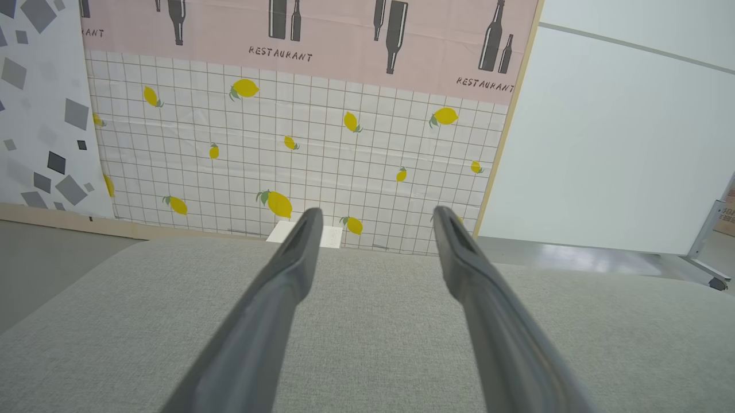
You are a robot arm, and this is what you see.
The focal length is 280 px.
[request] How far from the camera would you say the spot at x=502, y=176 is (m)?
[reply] approximately 1.087 metres
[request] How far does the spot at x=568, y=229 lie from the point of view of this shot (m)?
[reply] approximately 1.180 metres
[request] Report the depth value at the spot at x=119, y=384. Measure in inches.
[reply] approximately 8.3 inches
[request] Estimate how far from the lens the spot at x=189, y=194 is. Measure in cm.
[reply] approximately 92.4 centimetres
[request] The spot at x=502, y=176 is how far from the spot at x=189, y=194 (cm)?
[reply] approximately 113.6 centimetres
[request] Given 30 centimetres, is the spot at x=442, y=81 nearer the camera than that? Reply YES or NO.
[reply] NO
